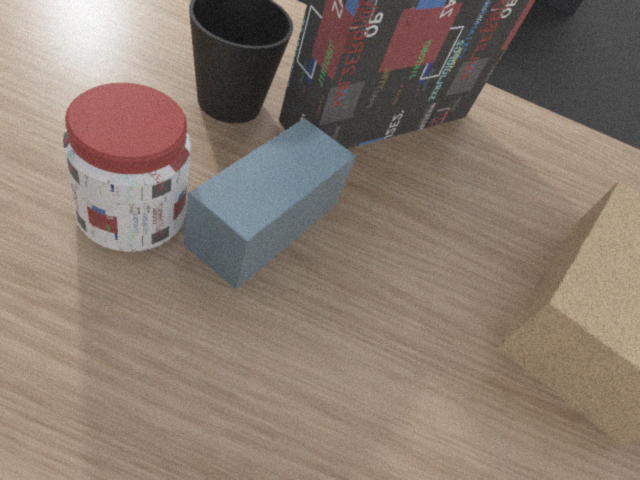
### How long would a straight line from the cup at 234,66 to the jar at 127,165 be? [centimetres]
15.8 centimeters

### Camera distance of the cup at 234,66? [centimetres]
43.2 centimeters

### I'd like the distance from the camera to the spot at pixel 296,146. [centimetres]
40.6 centimeters

